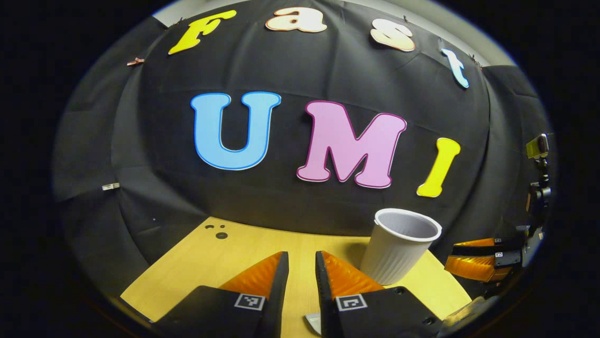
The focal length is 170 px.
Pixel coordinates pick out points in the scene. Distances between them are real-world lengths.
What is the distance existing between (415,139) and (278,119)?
0.471m

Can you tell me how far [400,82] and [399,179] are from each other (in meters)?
0.386

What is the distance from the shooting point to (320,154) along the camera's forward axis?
529 millimetres

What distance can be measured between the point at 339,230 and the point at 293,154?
39.4cm

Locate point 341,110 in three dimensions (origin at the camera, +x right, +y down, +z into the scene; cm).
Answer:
(12.4, -20.4, 47.5)

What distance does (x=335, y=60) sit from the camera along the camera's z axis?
1.383 ft

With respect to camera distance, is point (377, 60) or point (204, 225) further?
point (204, 225)

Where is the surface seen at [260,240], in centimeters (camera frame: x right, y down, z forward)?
(-15.4, 31.5, 59.4)

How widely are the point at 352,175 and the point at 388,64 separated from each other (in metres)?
0.468

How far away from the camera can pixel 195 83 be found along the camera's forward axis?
45.2cm

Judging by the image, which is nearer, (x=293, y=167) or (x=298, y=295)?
(x=298, y=295)

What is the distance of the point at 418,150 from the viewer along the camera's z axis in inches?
19.36

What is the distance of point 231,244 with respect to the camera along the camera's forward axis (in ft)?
1.764

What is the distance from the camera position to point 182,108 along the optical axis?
0.484m

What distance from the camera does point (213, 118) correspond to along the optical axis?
49.4 centimetres

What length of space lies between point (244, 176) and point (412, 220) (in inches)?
24.74

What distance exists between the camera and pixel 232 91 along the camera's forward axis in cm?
46.7

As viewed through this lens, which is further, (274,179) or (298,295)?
(274,179)

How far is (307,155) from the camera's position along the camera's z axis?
53.5 centimetres

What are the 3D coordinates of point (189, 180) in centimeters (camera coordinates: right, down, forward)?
(-45.5, 4.8, 58.8)

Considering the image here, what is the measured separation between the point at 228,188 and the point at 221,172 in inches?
2.94
